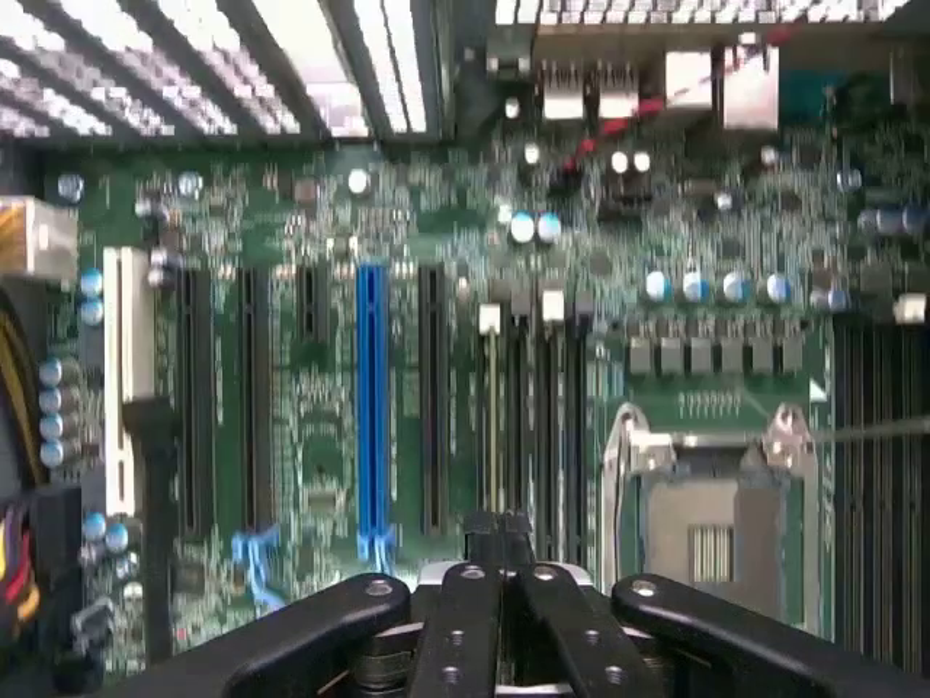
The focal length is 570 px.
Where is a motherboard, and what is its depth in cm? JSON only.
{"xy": [409, 341], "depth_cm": 19.9}
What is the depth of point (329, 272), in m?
0.199
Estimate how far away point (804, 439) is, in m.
0.198
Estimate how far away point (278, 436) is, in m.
0.199
